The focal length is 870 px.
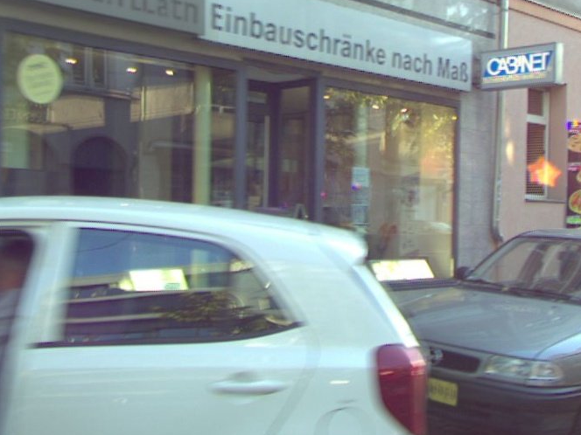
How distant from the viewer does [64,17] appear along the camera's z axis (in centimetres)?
720

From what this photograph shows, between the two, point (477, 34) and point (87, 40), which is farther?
point (477, 34)

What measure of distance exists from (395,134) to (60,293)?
893cm

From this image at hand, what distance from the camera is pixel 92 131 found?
98.2 ft

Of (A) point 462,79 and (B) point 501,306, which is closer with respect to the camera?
(B) point 501,306

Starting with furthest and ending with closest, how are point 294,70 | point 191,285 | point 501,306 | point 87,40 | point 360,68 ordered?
point 360,68 > point 294,70 > point 87,40 > point 501,306 > point 191,285

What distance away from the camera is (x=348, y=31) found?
962cm

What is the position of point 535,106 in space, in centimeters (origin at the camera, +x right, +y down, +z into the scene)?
(382, -170, 1426)

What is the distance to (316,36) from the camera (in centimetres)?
928

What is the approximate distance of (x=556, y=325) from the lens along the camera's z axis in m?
5.56

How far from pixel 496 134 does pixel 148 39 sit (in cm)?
595

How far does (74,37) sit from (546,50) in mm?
6420

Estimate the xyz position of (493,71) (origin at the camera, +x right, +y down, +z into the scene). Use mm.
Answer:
(2627, -1843, 11735)

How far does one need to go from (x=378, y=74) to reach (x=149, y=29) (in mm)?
3395

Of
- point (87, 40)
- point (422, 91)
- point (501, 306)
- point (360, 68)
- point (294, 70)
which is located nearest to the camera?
point (501, 306)

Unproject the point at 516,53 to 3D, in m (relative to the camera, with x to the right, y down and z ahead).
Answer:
(2.86, -2.02, 11.52)

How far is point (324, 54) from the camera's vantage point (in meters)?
9.40

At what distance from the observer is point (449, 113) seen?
11806mm

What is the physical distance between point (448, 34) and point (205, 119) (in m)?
3.94

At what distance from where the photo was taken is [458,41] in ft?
36.9

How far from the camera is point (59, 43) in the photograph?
7.86m

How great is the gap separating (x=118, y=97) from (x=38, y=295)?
93.8ft

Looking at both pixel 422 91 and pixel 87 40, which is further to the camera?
pixel 422 91
